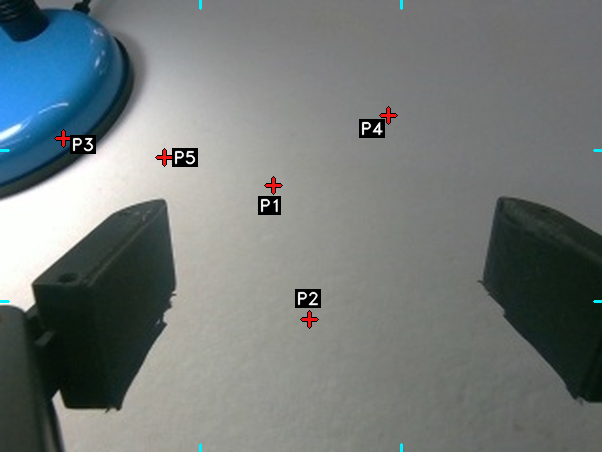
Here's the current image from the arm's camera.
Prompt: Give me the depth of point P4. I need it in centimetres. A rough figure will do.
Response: 20 centimetres

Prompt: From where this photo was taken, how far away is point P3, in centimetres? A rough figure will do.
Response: 20 centimetres

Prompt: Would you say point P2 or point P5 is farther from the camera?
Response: point P5

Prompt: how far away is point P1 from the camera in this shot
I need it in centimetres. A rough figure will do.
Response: 18 centimetres

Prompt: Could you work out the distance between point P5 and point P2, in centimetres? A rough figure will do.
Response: 11 centimetres

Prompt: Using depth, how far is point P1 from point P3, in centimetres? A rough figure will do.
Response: 11 centimetres

